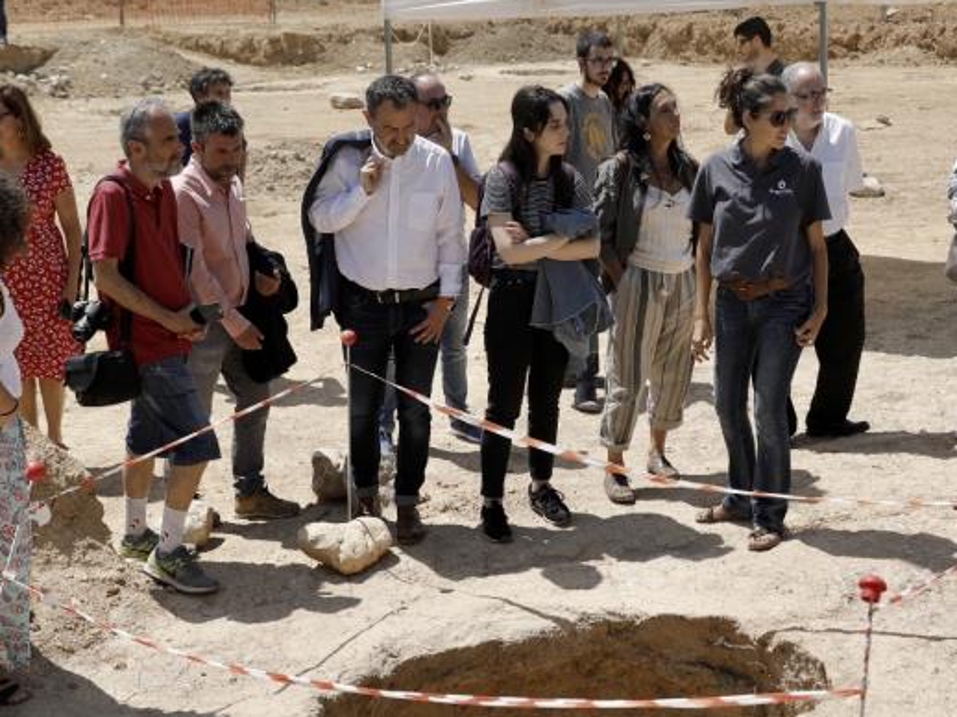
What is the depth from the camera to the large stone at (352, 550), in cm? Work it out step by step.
Edge pixels: (300, 549), (394, 539)
True size across the view ≈ 37.1 cm
Size in the image = sqrt((394 - 300)^2 + (549 - 539)^2) = 95 px
Focal length ≈ 1620 px
Distance from the camera = focal length * true size / size in the image = 1620 * 37.1 / 95 = 632.7 cm
